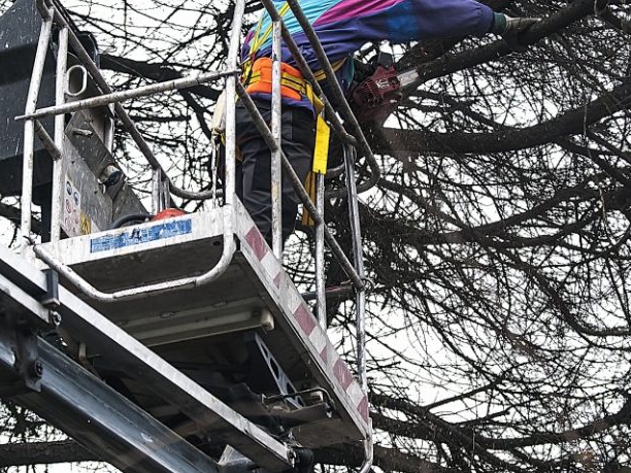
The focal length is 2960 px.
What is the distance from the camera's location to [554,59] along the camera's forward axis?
14.5 metres

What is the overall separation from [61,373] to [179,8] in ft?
27.0

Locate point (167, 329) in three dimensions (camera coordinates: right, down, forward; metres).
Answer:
(-0.45, 0.28, 9.04)

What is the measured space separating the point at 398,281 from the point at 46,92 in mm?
5538

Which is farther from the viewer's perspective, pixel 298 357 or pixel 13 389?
pixel 298 357

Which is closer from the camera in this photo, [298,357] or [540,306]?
[298,357]

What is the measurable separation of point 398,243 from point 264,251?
6.22 metres

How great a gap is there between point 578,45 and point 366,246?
146cm

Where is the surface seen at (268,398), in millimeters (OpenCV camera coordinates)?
(-150, 517, 9467)

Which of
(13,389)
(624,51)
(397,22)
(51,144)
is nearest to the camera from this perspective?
(13,389)

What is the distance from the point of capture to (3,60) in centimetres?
951

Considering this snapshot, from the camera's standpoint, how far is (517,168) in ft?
49.8

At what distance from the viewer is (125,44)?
15.6m

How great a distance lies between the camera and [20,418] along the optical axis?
1547cm

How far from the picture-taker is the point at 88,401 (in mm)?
7660

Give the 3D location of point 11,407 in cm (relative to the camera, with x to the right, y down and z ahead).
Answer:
(-158, 89, 1537)

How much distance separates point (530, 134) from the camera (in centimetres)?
1415

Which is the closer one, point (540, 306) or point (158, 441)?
point (158, 441)

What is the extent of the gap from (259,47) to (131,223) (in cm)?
169

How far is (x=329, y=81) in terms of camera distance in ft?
34.2

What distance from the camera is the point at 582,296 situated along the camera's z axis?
594 inches

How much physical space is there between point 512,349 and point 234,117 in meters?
6.36

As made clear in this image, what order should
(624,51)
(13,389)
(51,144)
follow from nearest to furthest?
1. (13,389)
2. (51,144)
3. (624,51)
